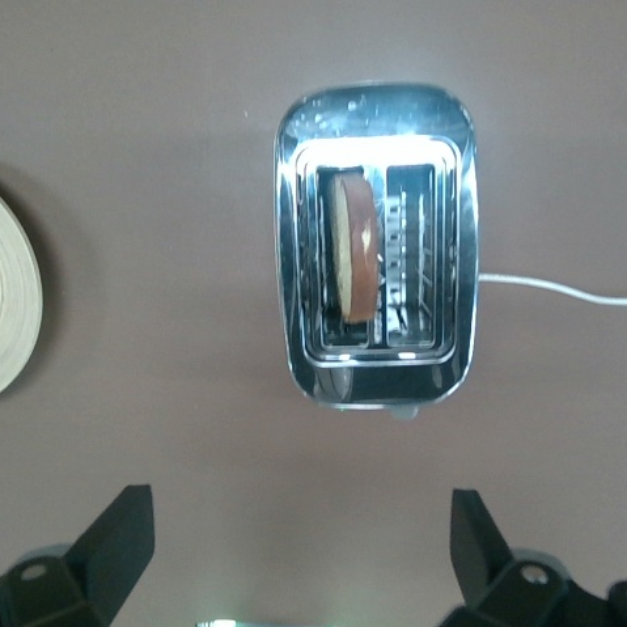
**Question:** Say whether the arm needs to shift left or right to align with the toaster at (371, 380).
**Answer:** right

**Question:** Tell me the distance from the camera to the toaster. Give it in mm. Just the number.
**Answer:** 406

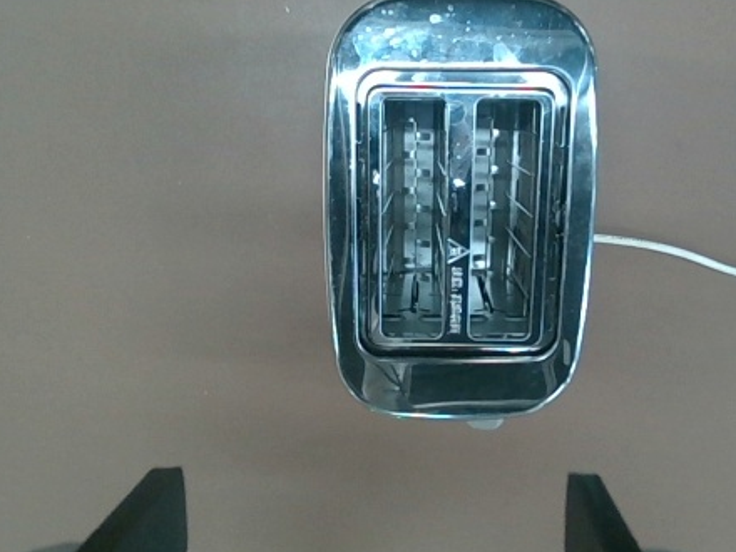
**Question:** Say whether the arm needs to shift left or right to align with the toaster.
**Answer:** right

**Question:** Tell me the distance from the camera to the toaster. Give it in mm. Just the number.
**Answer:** 372

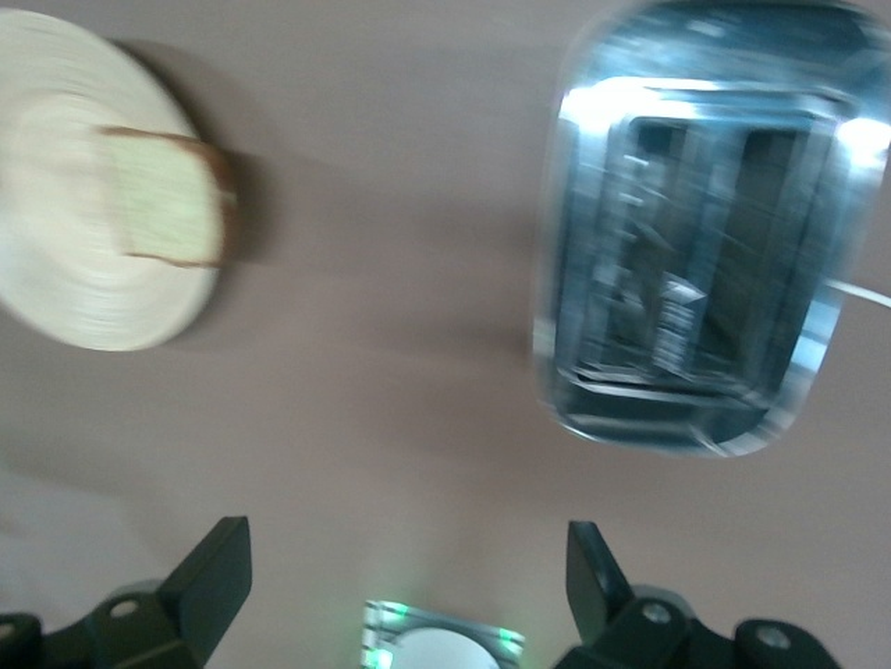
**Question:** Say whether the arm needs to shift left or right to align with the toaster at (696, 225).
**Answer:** right

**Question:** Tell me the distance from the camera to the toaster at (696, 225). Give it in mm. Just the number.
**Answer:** 287

